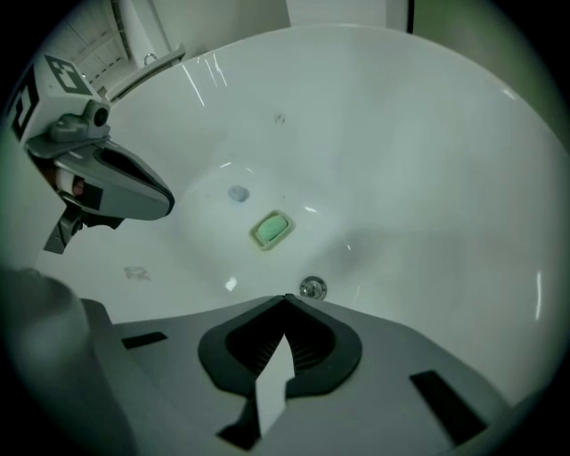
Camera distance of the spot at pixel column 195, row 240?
approximately 42.5cm
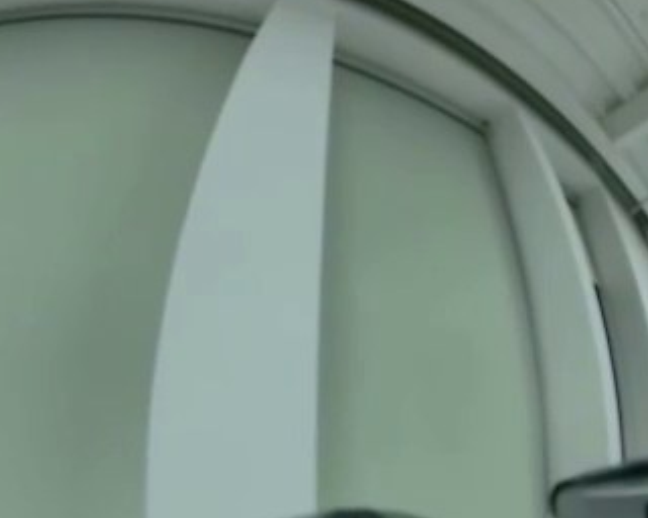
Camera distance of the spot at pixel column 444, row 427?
approximately 56.3cm
